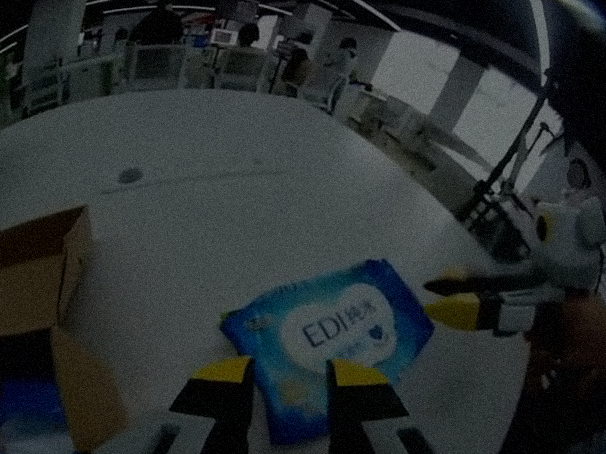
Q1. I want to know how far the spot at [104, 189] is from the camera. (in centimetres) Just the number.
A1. 24.7

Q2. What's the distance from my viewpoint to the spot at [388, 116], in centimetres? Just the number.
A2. 395.6

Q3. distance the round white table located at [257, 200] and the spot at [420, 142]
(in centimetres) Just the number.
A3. 463.6

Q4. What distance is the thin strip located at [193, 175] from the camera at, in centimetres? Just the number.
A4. 32.6

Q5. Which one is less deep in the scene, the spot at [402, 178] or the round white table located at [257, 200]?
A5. round white table located at [257, 200]

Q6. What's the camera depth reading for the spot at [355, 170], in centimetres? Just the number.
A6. 53.1

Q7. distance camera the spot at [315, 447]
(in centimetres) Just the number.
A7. 13.0

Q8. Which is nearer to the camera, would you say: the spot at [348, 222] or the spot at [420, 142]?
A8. spot at [348, 222]

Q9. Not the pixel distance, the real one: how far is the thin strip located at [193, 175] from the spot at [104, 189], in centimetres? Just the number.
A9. 13.7

